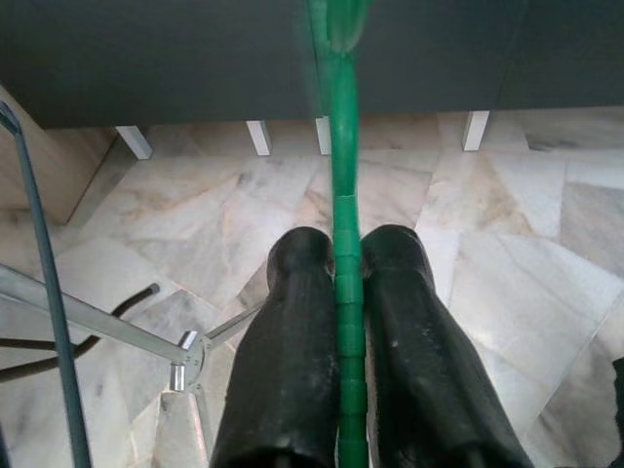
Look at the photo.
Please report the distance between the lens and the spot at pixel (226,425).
The photo places the spot at pixel (226,425) at a depth of 6.3 cm.
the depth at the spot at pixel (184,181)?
The distance between the camera and the spot at pixel (184,181) comes out to 112.6 cm.
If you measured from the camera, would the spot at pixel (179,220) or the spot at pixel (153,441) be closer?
Between the spot at pixel (153,441) and the spot at pixel (179,220), the nearer to the camera turns out to be the spot at pixel (153,441).
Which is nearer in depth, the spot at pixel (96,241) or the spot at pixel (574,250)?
Looking at the spot at pixel (96,241) and the spot at pixel (574,250), what sits nearer the lens is the spot at pixel (574,250).
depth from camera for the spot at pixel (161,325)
From the viewpoint of this photo, the spot at pixel (161,325) is 86.6 cm away.
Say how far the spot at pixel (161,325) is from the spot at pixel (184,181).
Measured point to point, the spot at pixel (161,325) and the spot at pixel (184,181) are 44.1 cm apart.
